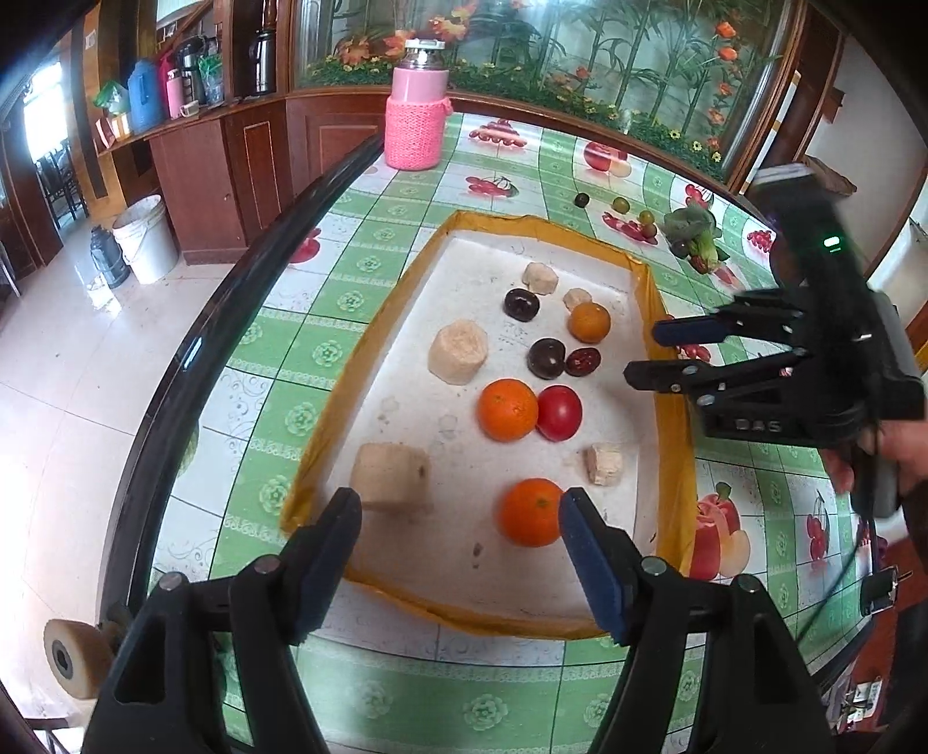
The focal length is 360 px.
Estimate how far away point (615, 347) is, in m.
0.265
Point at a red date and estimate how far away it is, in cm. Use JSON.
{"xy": [582, 361], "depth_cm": 23.4}
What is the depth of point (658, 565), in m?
0.068
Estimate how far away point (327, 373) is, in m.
0.216
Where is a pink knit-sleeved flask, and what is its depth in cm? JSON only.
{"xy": [418, 105], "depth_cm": 31.0}
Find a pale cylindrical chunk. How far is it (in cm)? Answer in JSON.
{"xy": [392, 477], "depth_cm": 15.4}
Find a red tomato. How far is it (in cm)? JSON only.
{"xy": [560, 412], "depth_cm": 19.8}
